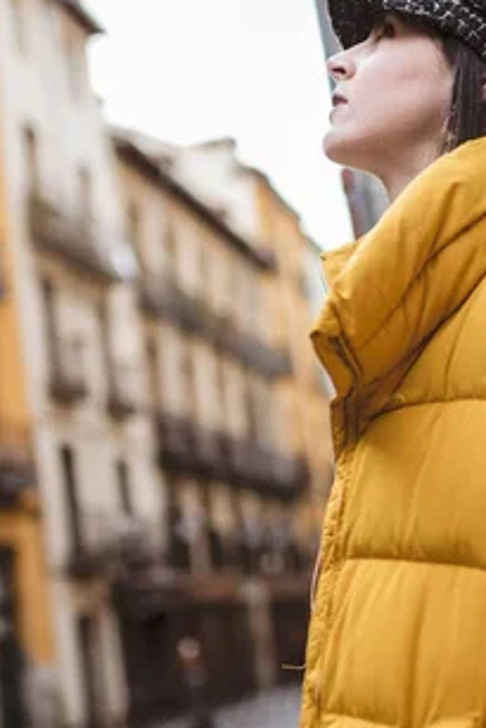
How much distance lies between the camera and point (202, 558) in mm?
33251

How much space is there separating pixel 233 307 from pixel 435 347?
124 feet

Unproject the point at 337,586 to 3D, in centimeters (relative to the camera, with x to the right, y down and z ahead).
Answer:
(11, 25, 146)

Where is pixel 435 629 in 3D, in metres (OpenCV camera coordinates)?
(0.19, 0.27, 1.30)

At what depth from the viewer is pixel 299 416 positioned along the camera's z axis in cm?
4445

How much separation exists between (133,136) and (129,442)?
12.8 metres

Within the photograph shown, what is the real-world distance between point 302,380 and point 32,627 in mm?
24941

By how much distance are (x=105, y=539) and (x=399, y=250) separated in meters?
23.8

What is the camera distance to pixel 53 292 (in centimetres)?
2513

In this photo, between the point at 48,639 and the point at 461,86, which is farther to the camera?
the point at 48,639

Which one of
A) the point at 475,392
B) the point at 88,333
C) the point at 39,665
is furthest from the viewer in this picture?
the point at 88,333

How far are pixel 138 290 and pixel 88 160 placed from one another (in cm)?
376

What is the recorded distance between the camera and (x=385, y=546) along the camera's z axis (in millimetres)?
1397

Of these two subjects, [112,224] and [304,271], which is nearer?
[112,224]

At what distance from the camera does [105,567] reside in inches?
959

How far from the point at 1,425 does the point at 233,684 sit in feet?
47.3

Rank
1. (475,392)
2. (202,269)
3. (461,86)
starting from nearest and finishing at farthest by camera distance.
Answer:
(475,392)
(461,86)
(202,269)

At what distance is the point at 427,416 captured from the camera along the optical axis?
139 cm

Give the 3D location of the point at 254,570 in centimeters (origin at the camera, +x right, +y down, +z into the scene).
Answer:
(35, 588, 3697)

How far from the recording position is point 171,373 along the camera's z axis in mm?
32699

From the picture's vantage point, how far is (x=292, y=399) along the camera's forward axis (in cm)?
4355

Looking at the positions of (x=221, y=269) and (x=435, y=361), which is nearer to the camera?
(x=435, y=361)

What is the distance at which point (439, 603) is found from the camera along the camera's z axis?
131cm
